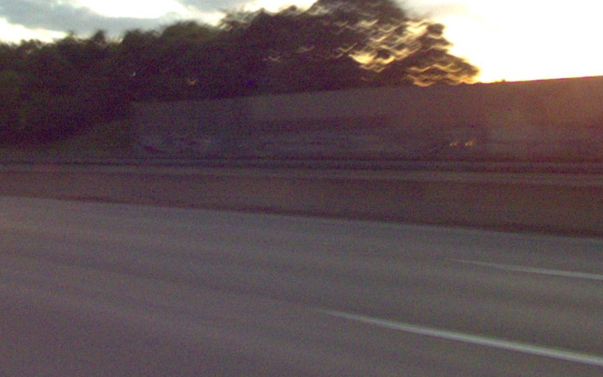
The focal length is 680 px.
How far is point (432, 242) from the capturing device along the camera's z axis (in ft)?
39.0

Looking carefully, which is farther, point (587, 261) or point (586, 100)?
point (586, 100)

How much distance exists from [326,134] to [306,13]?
1781 cm

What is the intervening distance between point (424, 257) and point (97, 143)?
2063 inches

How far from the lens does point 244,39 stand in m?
54.3

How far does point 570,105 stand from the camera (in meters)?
34.0

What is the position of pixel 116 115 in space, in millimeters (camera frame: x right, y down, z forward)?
(-17848, -6829, 63359)

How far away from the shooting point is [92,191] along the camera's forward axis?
19845 mm

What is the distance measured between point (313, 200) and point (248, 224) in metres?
1.91

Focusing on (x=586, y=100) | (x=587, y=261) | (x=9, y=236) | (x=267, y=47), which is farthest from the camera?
(x=267, y=47)

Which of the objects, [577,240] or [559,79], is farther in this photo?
[559,79]

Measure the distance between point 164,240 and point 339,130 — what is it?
2976 cm

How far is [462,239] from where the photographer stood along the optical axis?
12.4 m

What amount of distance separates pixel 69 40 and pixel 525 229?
6487 centimetres

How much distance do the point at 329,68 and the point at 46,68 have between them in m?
30.5

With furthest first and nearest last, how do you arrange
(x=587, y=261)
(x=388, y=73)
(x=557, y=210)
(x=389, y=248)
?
(x=388, y=73) → (x=557, y=210) → (x=389, y=248) → (x=587, y=261)

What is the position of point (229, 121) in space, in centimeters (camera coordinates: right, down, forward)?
(-488, -433, 4508)

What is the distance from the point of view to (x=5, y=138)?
65.2m

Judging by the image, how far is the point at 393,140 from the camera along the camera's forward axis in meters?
38.9

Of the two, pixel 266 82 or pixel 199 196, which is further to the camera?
pixel 266 82

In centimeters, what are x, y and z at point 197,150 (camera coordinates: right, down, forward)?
(-725, -254, 4678)

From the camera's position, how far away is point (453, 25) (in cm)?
4980

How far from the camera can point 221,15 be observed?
57336 mm
